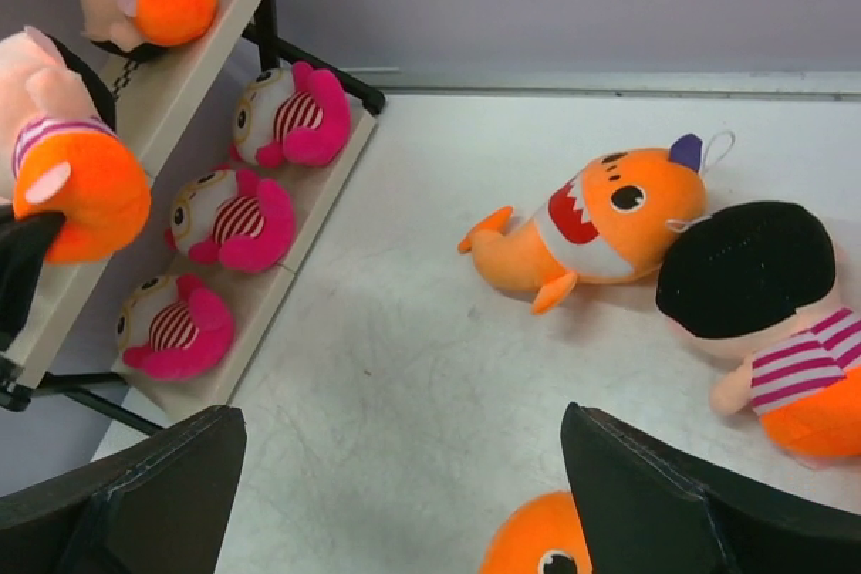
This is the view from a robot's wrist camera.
<question>If I tell a helper to swap the rounded orange shark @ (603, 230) with the doll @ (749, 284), in which direction would they carry the doll across the image, right or left?</question>
<answer>Left.</answer>
<question>Imagine a barrier running down the right edge of the frame. Which would be nearer to it sideways, the doll or the rounded orange shark?</question>
<answer>The doll.</answer>
